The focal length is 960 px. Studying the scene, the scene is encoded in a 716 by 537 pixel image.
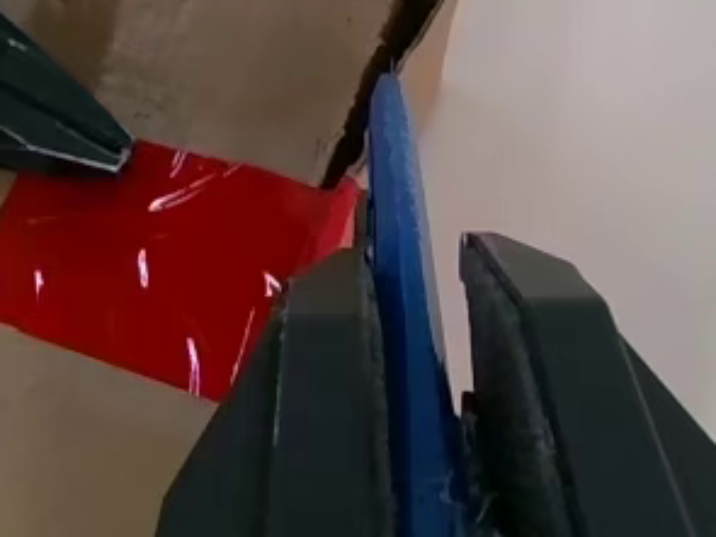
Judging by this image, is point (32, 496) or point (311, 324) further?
point (32, 496)

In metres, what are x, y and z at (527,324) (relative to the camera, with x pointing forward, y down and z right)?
(0.073, 0.004, 0.013)

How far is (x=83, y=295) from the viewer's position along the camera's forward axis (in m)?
0.15

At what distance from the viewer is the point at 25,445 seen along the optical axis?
14.6 cm

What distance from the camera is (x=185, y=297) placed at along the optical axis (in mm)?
150

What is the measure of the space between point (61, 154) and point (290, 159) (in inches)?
1.46

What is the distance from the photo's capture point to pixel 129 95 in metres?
0.17

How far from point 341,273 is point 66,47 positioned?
11.0 cm

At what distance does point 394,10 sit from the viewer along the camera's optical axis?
16.4 centimetres

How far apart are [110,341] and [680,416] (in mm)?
101

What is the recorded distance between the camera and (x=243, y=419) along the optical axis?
2.74 inches

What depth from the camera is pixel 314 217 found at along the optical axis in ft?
0.49

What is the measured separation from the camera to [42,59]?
0.523ft

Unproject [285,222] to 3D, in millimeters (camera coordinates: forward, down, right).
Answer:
(151, -7, -11)

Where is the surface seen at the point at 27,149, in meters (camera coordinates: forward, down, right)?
(0.156, -0.020, -0.054)

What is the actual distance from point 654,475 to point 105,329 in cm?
10.5

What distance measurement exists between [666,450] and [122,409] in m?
0.10

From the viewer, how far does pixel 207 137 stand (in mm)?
160
